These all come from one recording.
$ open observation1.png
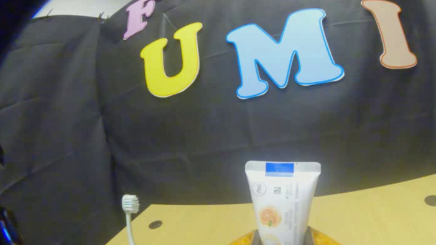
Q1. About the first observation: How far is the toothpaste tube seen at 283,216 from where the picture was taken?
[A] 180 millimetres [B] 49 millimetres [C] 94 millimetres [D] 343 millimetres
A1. C

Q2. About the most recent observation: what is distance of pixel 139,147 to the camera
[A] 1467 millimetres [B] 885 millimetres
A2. B

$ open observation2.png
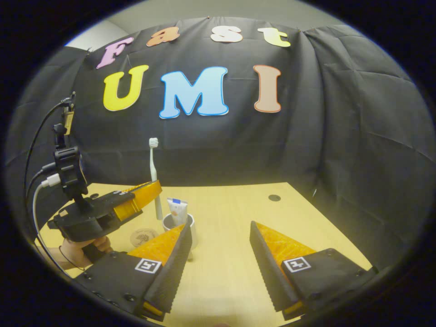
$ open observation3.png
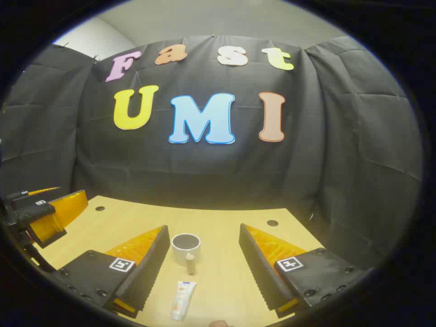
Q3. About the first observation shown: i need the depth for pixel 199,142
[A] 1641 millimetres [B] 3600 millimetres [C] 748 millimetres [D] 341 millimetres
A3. C

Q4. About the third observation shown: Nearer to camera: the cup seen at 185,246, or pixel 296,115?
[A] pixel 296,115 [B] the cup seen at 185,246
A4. B

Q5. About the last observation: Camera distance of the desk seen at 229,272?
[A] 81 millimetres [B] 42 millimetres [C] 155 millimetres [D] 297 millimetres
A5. D

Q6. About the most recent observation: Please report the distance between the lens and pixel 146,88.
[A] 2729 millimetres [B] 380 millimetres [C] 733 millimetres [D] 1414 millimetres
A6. C

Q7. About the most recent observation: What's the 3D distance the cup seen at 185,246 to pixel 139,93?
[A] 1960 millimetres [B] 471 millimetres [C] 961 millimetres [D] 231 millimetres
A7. C

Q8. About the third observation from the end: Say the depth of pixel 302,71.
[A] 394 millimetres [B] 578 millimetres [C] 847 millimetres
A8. B

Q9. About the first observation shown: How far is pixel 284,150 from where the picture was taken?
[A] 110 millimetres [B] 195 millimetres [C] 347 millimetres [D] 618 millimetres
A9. D

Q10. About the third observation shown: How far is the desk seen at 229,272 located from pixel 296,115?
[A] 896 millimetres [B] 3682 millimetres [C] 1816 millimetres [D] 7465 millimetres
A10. A

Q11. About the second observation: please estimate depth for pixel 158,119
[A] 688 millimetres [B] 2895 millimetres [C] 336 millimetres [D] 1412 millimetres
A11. A

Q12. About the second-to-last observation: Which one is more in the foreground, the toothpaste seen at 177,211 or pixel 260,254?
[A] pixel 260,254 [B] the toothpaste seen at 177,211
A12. A

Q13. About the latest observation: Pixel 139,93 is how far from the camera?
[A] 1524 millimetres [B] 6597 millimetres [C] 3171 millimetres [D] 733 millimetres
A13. D

